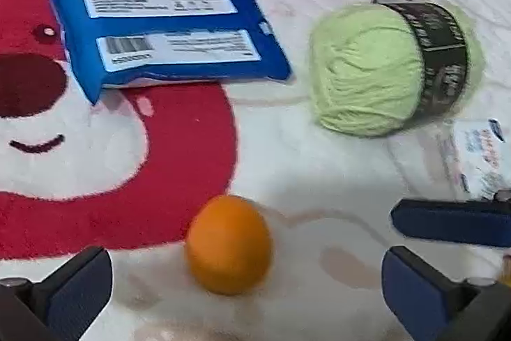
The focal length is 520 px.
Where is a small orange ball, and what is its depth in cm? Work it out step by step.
Pixel: (228, 243)
Endpoints: (228, 194), (228, 296)
Size in the image = 296 - 194 = 102 px
True size ≈ 4.7 cm
Depth = focal length × true size / size in the image = 520 × 4.7 / 102 = 24.0 cm
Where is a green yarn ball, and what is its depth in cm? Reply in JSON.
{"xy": [374, 73], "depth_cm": 25.9}
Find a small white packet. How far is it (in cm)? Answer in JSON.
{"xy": [479, 156], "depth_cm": 30.9}
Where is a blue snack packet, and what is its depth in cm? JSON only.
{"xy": [166, 36], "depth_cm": 27.6}
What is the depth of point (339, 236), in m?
0.273
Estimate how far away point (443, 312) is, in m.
0.105
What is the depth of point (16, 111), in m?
0.247
